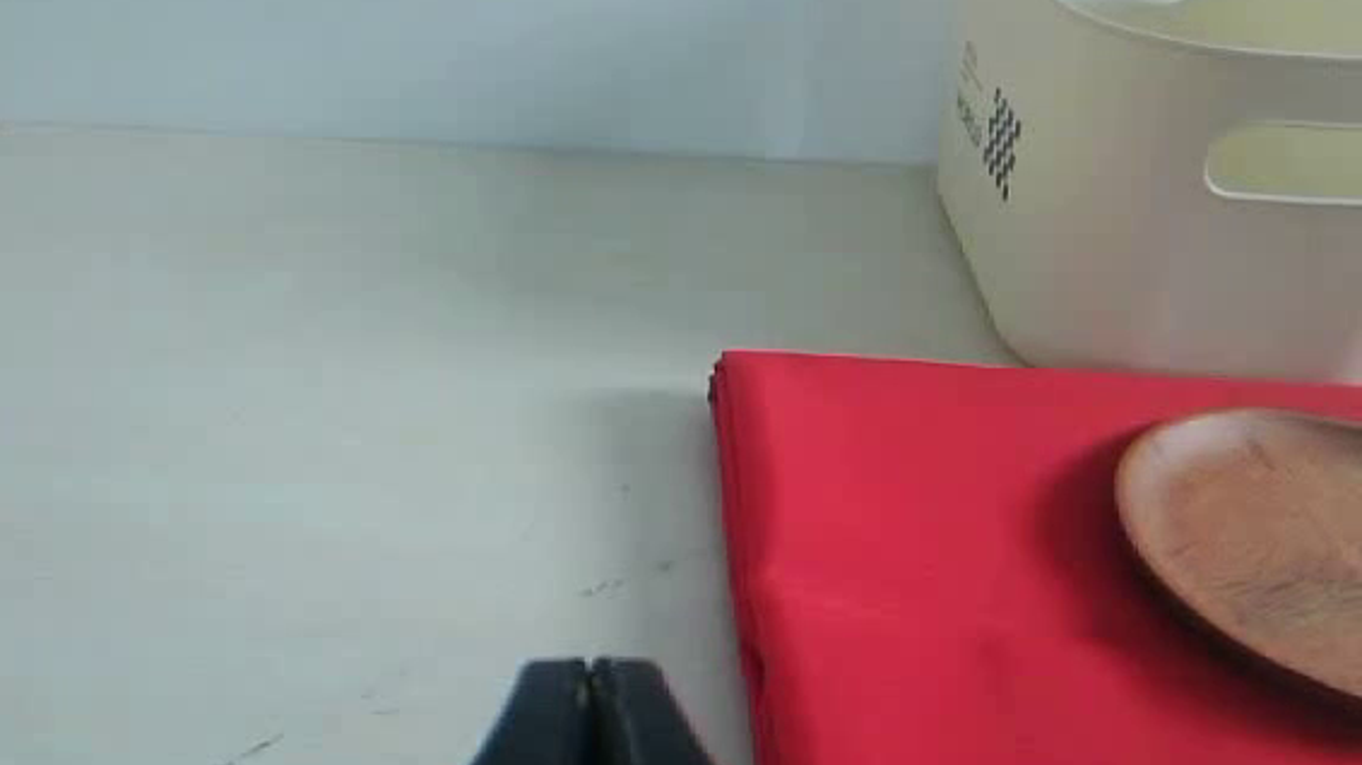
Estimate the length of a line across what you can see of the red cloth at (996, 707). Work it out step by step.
Physical size ≈ 16.0 cm
Endpoints: (754, 707), (1317, 707)
Size in the image = 1317 - 754 = 563 px
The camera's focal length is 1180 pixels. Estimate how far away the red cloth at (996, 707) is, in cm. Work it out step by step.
Distance from the camera = focal length * physical size / size in the image = 1180 * 16.0 / 563 = 33.5 cm
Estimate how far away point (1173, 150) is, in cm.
41.0
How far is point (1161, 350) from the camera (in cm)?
45.7
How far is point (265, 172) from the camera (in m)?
0.637
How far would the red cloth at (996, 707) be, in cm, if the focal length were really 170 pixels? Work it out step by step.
Distance from the camera = focal length * physical size / size in the image = 170 * 16.0 / 563 = 4.8 cm
